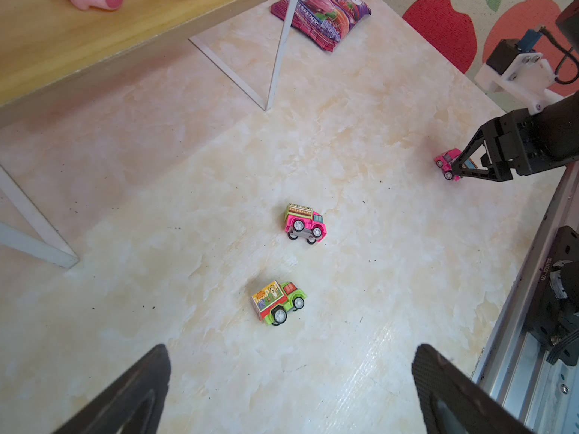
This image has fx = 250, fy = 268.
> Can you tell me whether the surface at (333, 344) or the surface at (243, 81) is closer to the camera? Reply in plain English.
Of the surface at (243, 81) and the surface at (333, 344), the one nearer the lens is the surface at (333, 344).
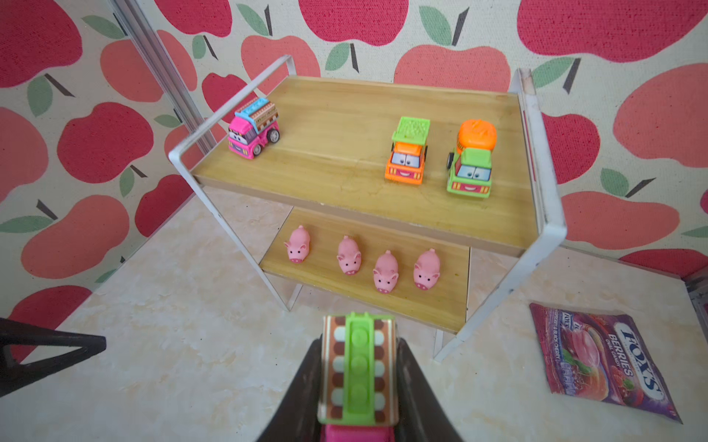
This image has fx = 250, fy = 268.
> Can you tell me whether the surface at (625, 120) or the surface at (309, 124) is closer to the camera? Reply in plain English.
Of the surface at (309, 124) and the surface at (625, 120), the one nearer the lens is the surface at (309, 124).
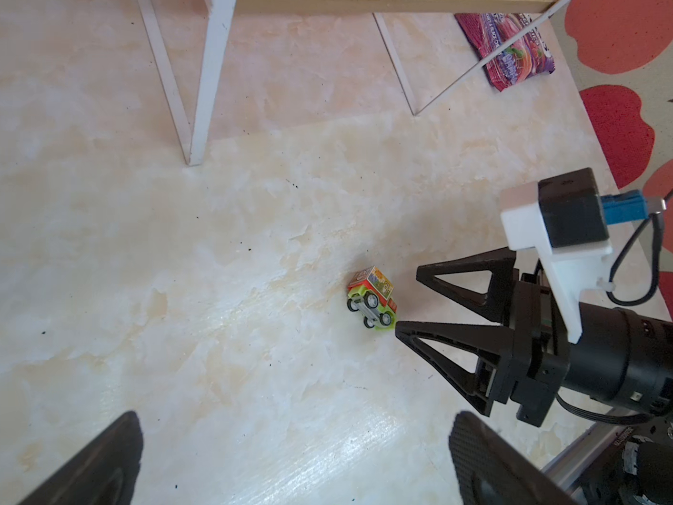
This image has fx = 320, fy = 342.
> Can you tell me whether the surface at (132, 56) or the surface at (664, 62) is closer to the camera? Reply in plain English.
Of the surface at (664, 62) and the surface at (132, 56), the one nearer the lens is the surface at (132, 56).
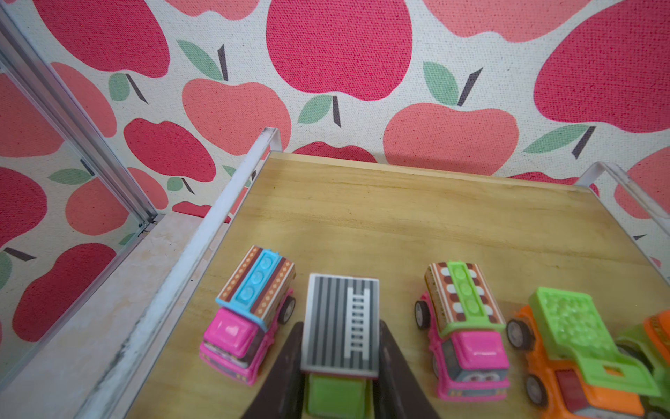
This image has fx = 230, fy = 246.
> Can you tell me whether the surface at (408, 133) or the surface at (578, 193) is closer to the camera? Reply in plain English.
Of the surface at (578, 193) and the surface at (408, 133), the one nearer the lens is the surface at (578, 193).
